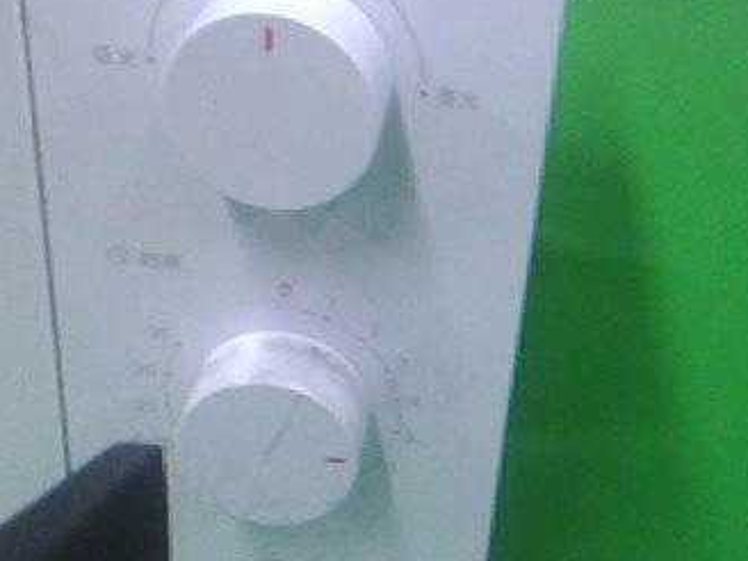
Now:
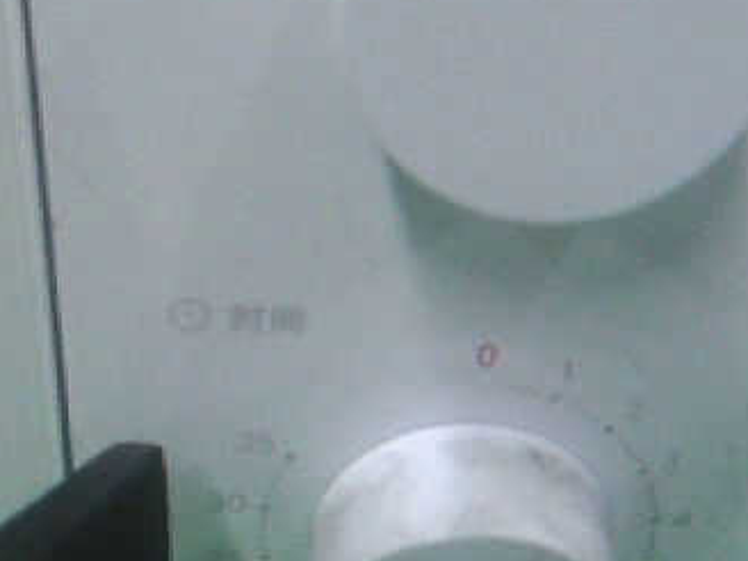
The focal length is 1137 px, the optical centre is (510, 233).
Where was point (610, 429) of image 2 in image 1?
[362, 340]
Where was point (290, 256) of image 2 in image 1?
[170, 226]
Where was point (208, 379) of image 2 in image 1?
[131, 293]
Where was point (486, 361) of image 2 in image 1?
[285, 293]
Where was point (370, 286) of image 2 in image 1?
[215, 245]
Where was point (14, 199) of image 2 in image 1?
[27, 187]
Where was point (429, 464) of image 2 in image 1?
[250, 349]
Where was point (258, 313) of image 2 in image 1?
[155, 257]
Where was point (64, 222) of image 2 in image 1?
[53, 201]
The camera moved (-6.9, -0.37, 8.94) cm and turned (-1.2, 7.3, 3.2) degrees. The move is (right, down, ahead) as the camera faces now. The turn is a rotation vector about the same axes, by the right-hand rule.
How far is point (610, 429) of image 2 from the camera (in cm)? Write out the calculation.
Match in image 1: (362, 340)
Lens distortion: small
Without the rotation = (362, 340) rotated by (1.2, -7.3, -3.2) degrees = (218, 331)
Parallax in x = 218 - 610 = -392 px
Pixels from centre = 218 - 510 = -292 px
Depth = (focal length · move right - pixels from centre · move ahead) / parallax = (1137 · (-6.9) - (-292) · 8.94) / (-392) = (-7845.3 - (-2610.48)) / (-392) = -5234.82 / (-392) = 13.4 cm
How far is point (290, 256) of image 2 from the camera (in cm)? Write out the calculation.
Match in image 1: (170, 226)
Lens distortion: small
Without the rotation = (170, 226) rotated by (1.2, -7.3, -3.2) degrees = (4, 225)
Parallax in x = 4 - 290 = -286 px
Pixels from centre = 4 - 510 = -506 px
Depth = (focal length · move right - pixels from centre · move ahead) / parallax = (1137 · (-6.9) - (-506) · 8.94) / (-286) = (-7845.3 - (-4523.64)) / (-286) = -3321.66 / (-286) = 11.6 cm
